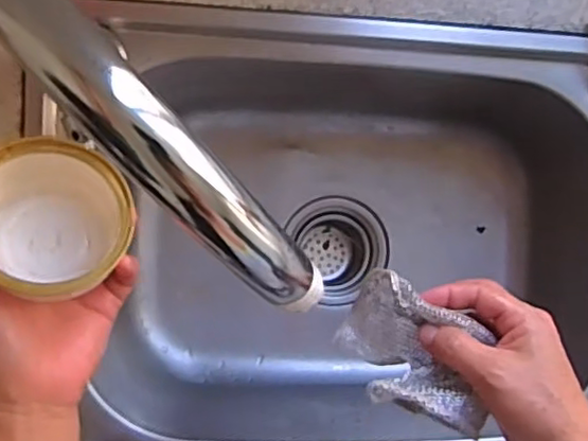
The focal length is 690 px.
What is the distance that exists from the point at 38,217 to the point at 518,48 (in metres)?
0.38

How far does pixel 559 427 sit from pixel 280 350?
15.30 inches

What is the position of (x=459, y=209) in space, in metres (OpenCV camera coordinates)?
(0.177, -0.012, 0.727)

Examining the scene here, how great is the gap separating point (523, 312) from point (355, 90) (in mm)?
368

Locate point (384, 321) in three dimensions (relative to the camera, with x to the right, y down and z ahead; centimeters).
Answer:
(6.0, 6.7, 45.1)

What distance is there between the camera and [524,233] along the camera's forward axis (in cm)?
70.6

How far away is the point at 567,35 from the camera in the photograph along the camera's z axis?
54.3 centimetres

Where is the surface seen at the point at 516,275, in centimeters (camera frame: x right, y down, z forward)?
(23.8, 5.8, 72.1)

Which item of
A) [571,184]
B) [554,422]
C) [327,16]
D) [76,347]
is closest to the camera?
[554,422]

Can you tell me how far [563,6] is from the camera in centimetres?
54.9

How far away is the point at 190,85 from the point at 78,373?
363 millimetres

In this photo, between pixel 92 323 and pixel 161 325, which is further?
pixel 161 325

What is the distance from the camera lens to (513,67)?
21.82 inches

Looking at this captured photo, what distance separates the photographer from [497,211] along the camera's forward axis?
715 mm

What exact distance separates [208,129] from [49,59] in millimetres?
503

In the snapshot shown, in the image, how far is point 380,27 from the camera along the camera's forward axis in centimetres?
53.8

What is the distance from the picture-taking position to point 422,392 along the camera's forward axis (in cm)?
39.0

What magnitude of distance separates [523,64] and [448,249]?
0.24m

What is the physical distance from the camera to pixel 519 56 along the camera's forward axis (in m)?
0.55

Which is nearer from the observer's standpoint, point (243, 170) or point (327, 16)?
point (327, 16)

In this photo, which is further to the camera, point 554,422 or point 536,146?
point 536,146

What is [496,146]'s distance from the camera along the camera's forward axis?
697 mm

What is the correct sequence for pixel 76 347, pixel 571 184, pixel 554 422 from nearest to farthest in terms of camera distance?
pixel 554 422, pixel 76 347, pixel 571 184
